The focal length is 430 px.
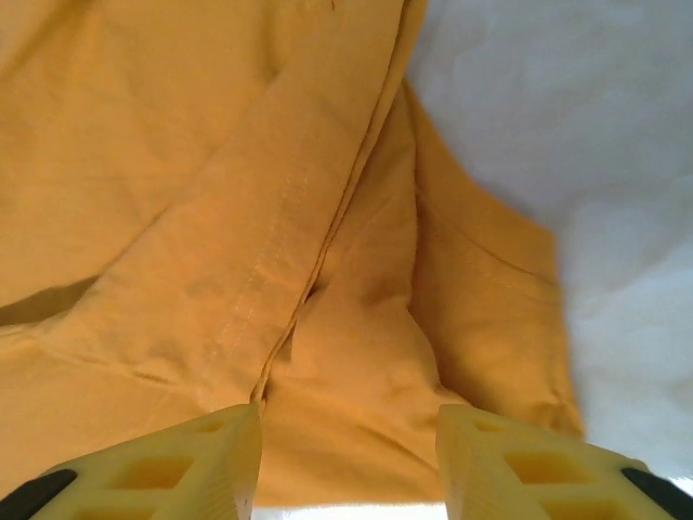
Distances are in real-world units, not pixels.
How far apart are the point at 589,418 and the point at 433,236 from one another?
3.25 inches

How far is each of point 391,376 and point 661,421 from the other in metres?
0.09

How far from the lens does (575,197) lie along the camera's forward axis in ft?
0.47

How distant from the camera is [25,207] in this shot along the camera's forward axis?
0.739 feet

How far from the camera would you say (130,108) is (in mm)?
199

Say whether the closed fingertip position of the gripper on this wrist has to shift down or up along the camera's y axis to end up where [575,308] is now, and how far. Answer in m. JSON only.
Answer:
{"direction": "up", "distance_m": 0.020}

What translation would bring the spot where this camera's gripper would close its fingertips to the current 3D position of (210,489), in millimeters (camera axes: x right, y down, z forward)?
(-21, -2, -31)

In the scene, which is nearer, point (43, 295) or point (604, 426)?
point (604, 426)

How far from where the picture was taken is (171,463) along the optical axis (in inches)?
2.78

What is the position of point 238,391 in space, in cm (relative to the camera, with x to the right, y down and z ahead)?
(-4.3, 5.0, 16.9)

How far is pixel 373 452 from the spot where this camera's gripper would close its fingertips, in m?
0.08

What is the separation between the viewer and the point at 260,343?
16.7 cm

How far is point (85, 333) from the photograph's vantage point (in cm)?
18.8

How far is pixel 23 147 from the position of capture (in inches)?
8.73

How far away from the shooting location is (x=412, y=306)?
0.16 m

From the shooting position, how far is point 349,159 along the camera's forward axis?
6.20 inches

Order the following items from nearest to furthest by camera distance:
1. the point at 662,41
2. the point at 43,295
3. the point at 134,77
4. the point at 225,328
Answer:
the point at 662,41
the point at 225,328
the point at 134,77
the point at 43,295

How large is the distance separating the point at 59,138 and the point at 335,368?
0.19 m

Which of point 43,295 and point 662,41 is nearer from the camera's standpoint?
point 662,41

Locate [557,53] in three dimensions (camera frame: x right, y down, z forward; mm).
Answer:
(71, -71, 142)

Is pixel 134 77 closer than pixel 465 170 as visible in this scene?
No

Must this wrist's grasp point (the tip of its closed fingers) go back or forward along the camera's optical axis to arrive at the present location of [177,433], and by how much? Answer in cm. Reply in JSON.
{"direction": "back", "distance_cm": 1.8}

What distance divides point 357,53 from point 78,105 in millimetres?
147

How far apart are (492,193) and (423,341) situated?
58 millimetres

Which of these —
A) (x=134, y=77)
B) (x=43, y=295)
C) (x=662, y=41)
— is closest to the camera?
(x=662, y=41)

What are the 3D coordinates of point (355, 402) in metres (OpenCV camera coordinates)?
(0.003, 0.050, 0.154)
